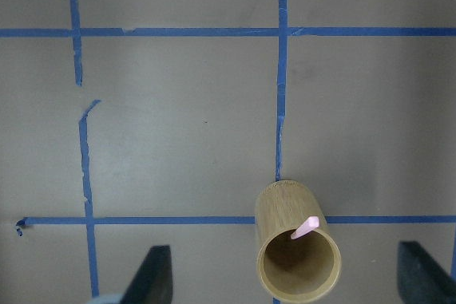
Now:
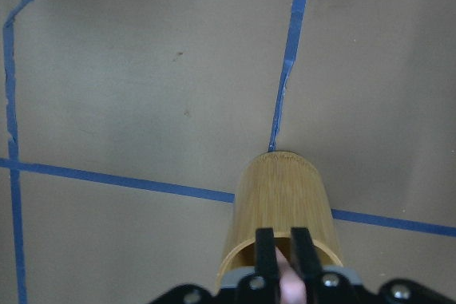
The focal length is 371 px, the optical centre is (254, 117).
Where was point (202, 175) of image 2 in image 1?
[230, 206]
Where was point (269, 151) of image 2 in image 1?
[276, 180]
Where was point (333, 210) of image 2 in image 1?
[326, 216]
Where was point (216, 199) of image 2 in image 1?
[243, 222]
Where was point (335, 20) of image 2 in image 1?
[307, 86]
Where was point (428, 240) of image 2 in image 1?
[400, 229]
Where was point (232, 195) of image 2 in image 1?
[253, 217]
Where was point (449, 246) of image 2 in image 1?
[416, 230]
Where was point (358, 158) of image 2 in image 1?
[339, 176]
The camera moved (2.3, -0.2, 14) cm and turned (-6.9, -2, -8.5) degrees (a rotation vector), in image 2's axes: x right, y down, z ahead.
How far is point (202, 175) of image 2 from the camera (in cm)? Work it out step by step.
Match in image 1: (230, 206)
Lens distortion: small
With the camera's turn undone = (230, 206) rotated by (6.9, 2, 8.5) degrees = (234, 156)
Parallax in x = 234 - 202 = 32 px
Pixels from centre = 234 - 254 = -20 px
Depth = (focal length * move right - pixels from centre * move ahead) / parallax = (371 * 2.3 - (-20) * 14) / 32 = (853.3 - (-280)) / 32 = 1133.3 / 32 = 35.4 cm
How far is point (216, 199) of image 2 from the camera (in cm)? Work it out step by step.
Match in image 1: (243, 222)
Lens distortion: small
With the camera's turn undone = (243, 222) rotated by (6.9, 2, 8.5) degrees = (244, 173)
Parallax in x = 244 - 216 = 28 px
Pixels from centre = 244 - 254 = -10 px
Depth = (focal length * move right - pixels from centre * move ahead) / parallax = (371 * 2.3 - (-10) * 14) / 28 = (853.3 - (-140)) / 28 = 993.3 / 28 = 35.5 cm
